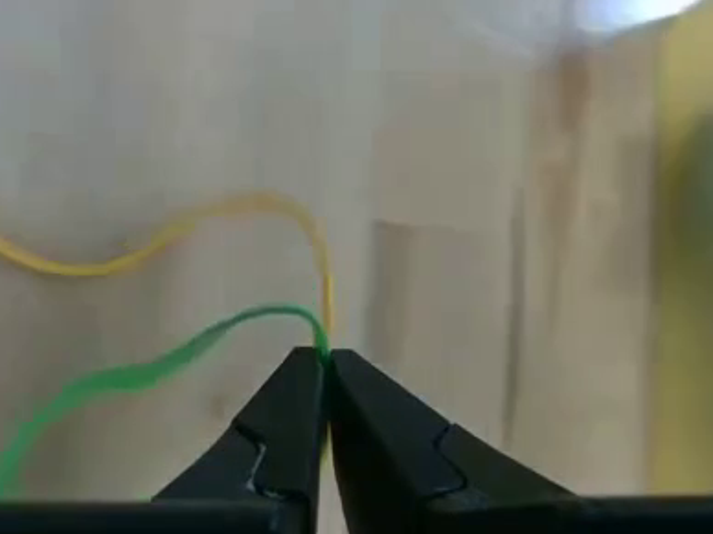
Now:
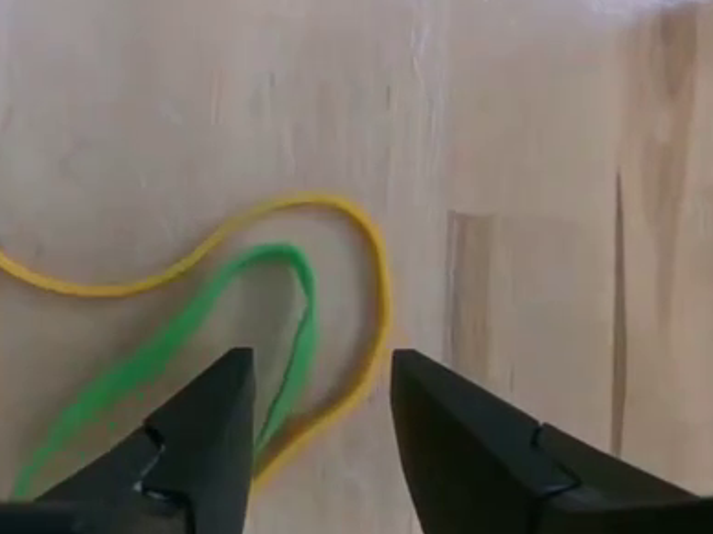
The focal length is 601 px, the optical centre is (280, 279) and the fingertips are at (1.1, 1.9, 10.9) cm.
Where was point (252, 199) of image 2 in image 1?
[208, 196]
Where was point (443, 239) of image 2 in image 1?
[368, 244]
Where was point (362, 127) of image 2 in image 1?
[302, 140]
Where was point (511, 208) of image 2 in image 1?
[425, 219]
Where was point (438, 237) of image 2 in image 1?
[364, 242]
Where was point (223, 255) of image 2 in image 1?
[183, 244]
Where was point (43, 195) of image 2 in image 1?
[14, 183]
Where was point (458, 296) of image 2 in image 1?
[380, 295]
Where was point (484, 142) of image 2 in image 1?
[405, 160]
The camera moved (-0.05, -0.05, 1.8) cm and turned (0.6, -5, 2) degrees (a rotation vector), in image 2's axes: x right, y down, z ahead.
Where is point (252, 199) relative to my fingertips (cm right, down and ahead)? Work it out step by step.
In image 1: (208, 196)
Lens distortion: small
Without the rotation = (208, 196) rotated by (-0.6, 5, -2) degrees = (258, 205)
Disparity in x = 258 - 252 = 6 px, too small to triangulate
Depth ≈ 11.7 cm
Right of the camera = (x - centre x) × depth / focal length = (252 - 280) × 11.7 / 601 = -0.5 cm
Down from the camera = (y - centre y) × depth / focal length = (199 - 279) × 11.7 / 601 = -1.6 cm
From the fingertips = (right, down, depth) - fingertips = (-0.5, -1.6, 11.7) - (1.1, 1.9, 10.9) = (-1.6, -3.5, 0.8) cm
Would closing now pinch that exact spot? no
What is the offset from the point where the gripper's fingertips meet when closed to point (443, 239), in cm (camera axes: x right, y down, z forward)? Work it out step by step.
In image 1: (368, 244)
Lens distortion: small
Without the rotation = (368, 244) rotated by (-0.6, 5, -2) degrees = (421, 246)
Disparity in x = 421 - 443 = -22 px
Pixels from centre = 421 - 280 = 141 px
Depth = (focal length × move right - pixels from centre × move ahead) / disparity = (601 × (-0.05) - 141 × 1.8) / (-22) = (-30.05 - 253.8) / (-22) = -283.85 / (-22) = 12.9 cm
Right of the camera = (x - centre x) × depth / focal length = (443 - 280) × 12.9 / 601 = 3.5 cm
Down from the camera = (y - centre y) × depth / focal length = (239 - 279) × 12.9 / 601 = -0.9 cm
From the fingertips = (right, down, depth) - fingertips = (3.5, -0.9, 12.9) - (1.1, 1.9, 10.9) = (2.4, -2.8, 2.0) cm
Would closing now pinch that exact spot? no
